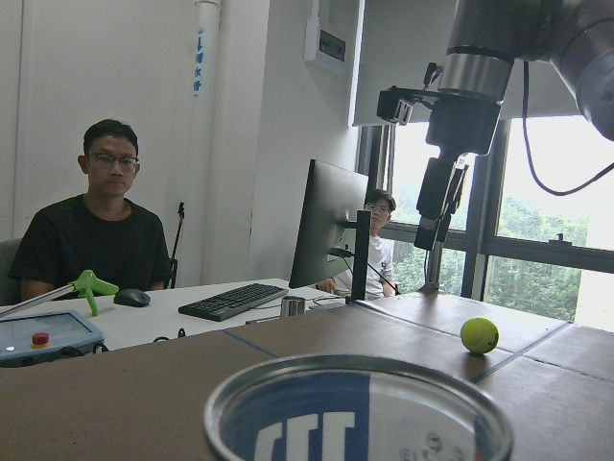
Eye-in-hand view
| range to the point at x=282, y=345 | 0.79 meters |
| deeper object, the point at x=428, y=270 vs the point at x=250, y=258 | the point at x=250, y=258 |
| the point at x=106, y=197-to-point at x=80, y=119 depth gap | 0.90 meters |
| the point at x=170, y=52 camera distance | 2.80 meters |
| the point at x=20, y=315 observed depth | 1.04 meters |
| the point at x=170, y=52 ↔ the point at x=106, y=197 distance | 1.59 meters |
